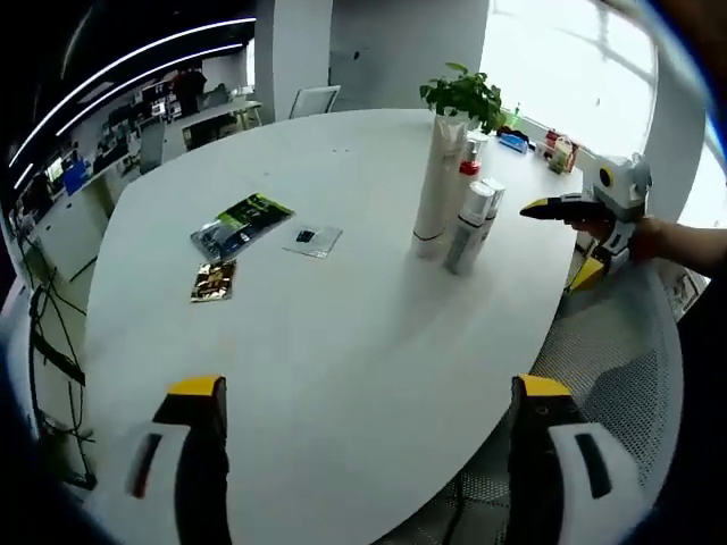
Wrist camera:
- camera to the white table located at (341, 329) distance pls
(in cm) No need to be exact.
- 24 centimetres from the camera.
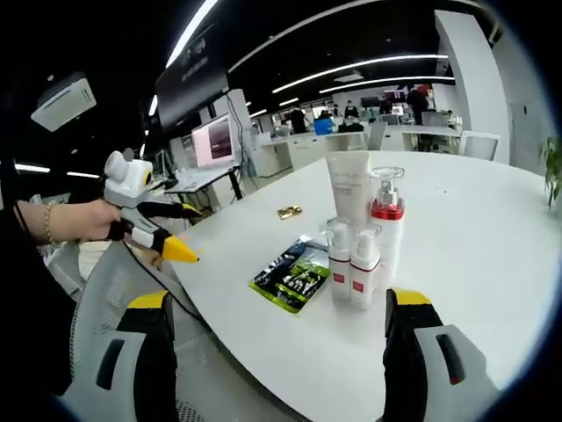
- camera to pixel (315, 149) distance pls
(in cm) No need to be exact.
- 274 centimetres from the camera.
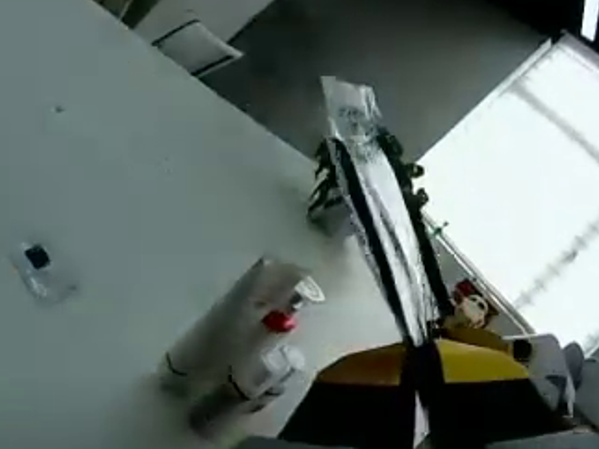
- camera to pixel (533, 275) distance pls
(in cm) No need to be exact.
- 215 centimetres from the camera.
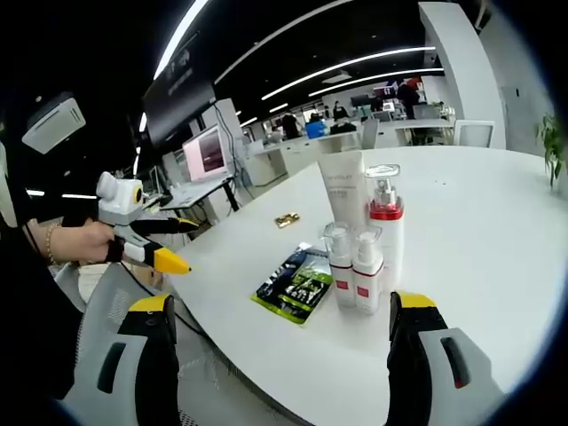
- camera to the tube located at (342, 191) distance pls
(in cm) No need to be exact.
- 20 centimetres from the camera.
